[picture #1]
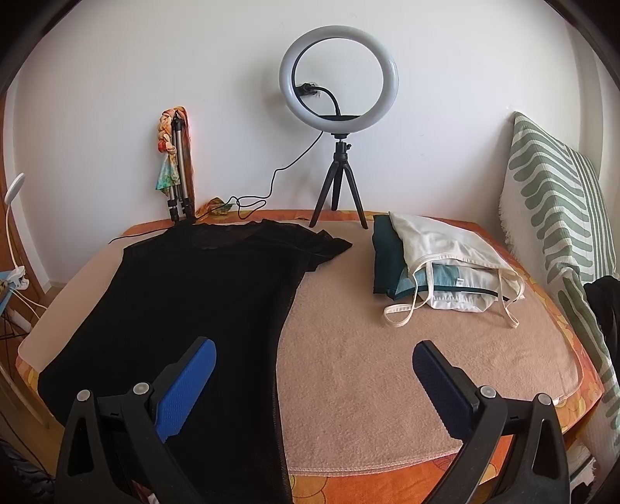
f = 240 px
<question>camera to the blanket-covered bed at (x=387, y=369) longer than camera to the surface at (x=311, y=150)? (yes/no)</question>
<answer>no</answer>
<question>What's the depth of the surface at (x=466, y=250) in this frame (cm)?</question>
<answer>34.8 cm</answer>
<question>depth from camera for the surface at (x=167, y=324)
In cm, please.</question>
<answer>29.1 cm</answer>
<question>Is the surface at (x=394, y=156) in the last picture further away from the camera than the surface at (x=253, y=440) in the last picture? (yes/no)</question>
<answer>yes</answer>
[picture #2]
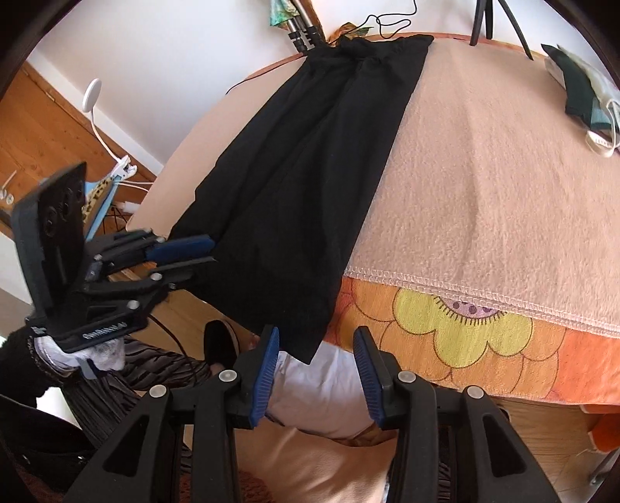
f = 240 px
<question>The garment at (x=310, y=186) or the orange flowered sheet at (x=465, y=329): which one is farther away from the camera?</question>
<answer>the garment</answer>
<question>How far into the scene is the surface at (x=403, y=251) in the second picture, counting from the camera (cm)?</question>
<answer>15.2 cm</answer>
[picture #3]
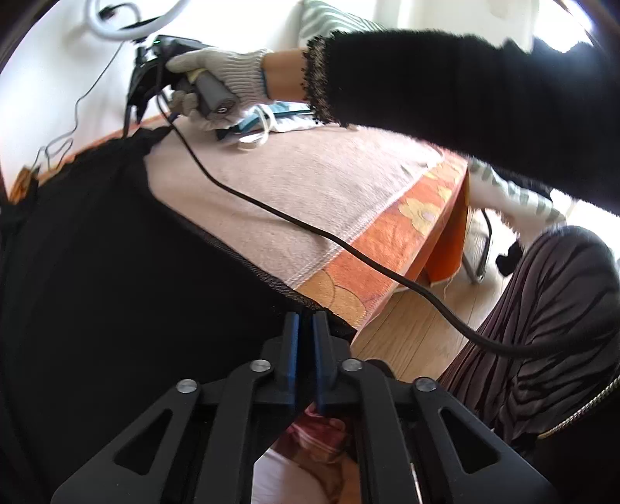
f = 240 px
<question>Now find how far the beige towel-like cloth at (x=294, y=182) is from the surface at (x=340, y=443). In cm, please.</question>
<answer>40.0 cm</answer>
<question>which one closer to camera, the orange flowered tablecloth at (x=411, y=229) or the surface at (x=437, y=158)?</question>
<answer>the orange flowered tablecloth at (x=411, y=229)</answer>
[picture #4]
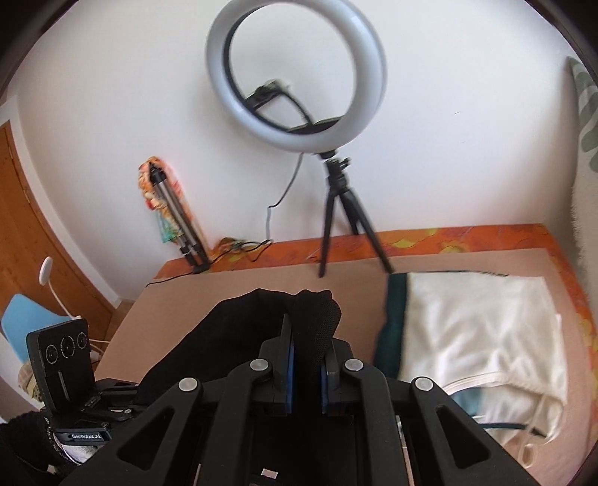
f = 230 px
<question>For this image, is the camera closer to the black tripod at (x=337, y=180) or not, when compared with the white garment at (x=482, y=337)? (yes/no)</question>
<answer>no</answer>
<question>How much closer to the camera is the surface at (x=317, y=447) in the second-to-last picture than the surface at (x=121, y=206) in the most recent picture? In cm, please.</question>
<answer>30.1 cm</answer>
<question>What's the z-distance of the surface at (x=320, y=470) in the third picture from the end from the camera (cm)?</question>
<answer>29.3 cm</answer>
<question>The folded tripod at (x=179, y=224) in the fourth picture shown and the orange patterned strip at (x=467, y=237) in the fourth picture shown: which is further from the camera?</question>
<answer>the folded tripod</answer>
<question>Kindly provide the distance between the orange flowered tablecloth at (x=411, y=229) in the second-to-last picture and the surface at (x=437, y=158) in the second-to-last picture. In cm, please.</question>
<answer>28.2 cm</answer>
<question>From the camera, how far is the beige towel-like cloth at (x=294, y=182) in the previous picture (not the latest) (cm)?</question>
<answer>22.8 cm</answer>
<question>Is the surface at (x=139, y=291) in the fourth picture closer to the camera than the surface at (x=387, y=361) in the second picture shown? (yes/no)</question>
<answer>no</answer>
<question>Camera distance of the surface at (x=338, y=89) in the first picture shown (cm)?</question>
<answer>44.9 cm</answer>
